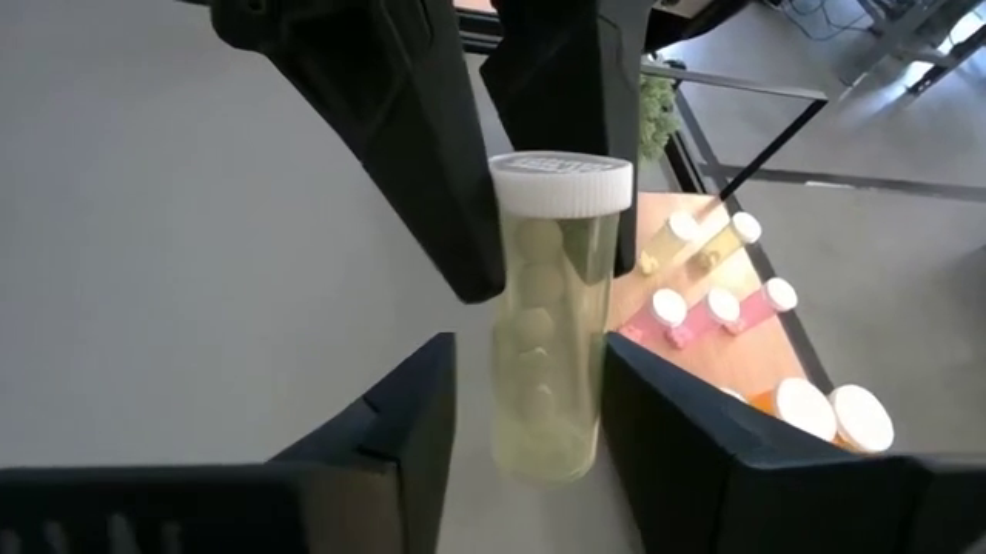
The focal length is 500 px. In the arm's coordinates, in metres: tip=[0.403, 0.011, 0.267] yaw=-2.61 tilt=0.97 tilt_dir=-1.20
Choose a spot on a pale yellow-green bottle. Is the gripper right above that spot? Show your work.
Pale yellow-green bottle: at (547, 310)
Spot straight below the gripper: (535, 363)
Gap right in the picture ≈ -0.006 m, after correcting for the viewing angle (in raw pixels, the point is right of the landing spot)
Gap up in the picture ≈ -0.002 m
Picture right, in the arm's axes = (cos(yaw), sin(yaw)) = (cos(-2.61), sin(-2.61)) = (-0.862, -0.507)
Picture up, in the arm's axes = (-sin(yaw), cos(yaw)) = (0.507, -0.862)
Move = gap right × picture right + gap up × picture up = -0.006 × (-0.862, -0.507) + (-0.002) × (0.507, -0.862) = (0.004, 0.005) m
New position = tip + move = (0.403, 0.011) + (0.004, 0.005) = (0.407, 0.016) m
Distance to move = √(0.004² + 0.005²) = 0.006 m
Lined up (within 0.02 m)? 0.006 < 0.02, so yes
